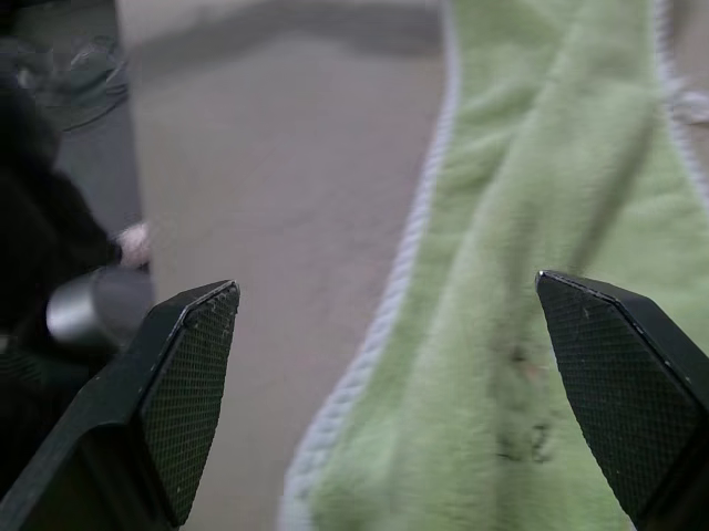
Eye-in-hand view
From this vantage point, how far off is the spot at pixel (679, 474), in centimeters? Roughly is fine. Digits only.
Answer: 6
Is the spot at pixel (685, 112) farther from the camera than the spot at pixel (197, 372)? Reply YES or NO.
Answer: YES.
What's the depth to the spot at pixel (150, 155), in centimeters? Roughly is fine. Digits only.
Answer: 27
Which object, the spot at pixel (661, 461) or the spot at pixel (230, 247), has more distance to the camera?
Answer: spot at pixel (230, 247)
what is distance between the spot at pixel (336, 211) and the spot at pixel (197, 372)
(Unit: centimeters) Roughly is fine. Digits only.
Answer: 15
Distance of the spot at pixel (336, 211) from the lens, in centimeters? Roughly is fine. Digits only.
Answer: 22
